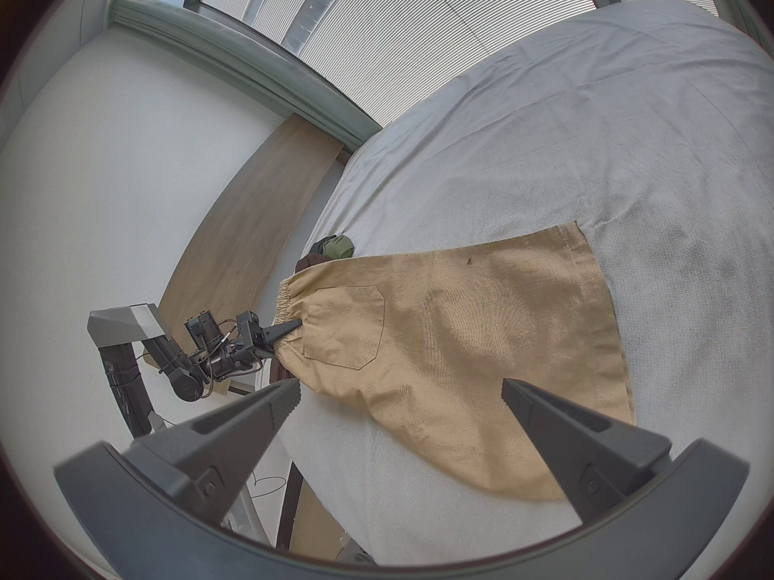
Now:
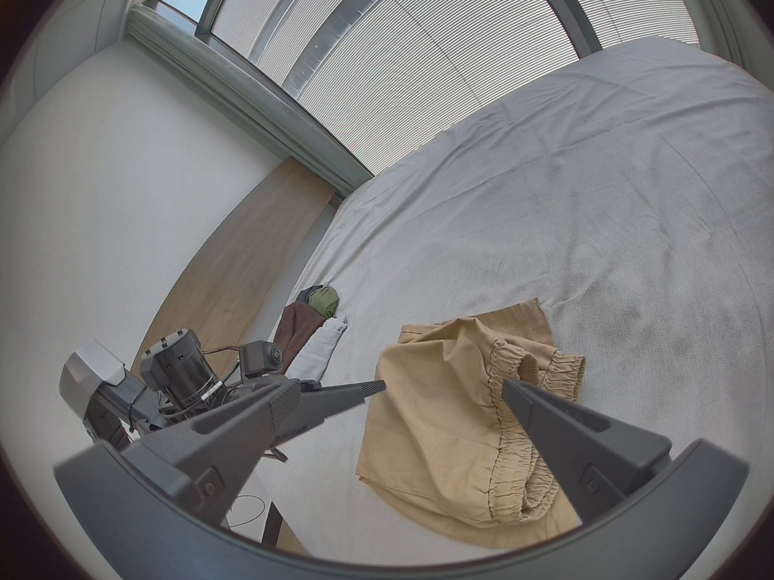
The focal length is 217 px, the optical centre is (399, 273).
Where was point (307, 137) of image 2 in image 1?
[310, 91]
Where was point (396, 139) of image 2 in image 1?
[405, 88]
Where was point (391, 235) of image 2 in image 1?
[407, 177]
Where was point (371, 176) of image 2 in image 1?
[379, 129]
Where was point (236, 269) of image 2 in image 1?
[246, 230]
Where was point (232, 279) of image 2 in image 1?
[243, 240]
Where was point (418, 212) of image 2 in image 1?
[435, 152]
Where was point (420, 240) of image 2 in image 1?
[439, 177]
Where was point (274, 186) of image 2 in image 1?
[279, 144]
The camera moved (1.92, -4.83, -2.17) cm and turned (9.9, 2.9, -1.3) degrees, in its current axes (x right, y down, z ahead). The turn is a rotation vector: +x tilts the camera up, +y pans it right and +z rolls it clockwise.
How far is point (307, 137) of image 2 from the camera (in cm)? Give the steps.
In image 1: (310, 91)
Lens distortion: too large to triangulate
Depth ≈ 106.9 cm
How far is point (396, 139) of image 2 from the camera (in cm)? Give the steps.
In image 1: (405, 88)
Lens distortion: too large to triangulate
Depth ≈ 111.8 cm
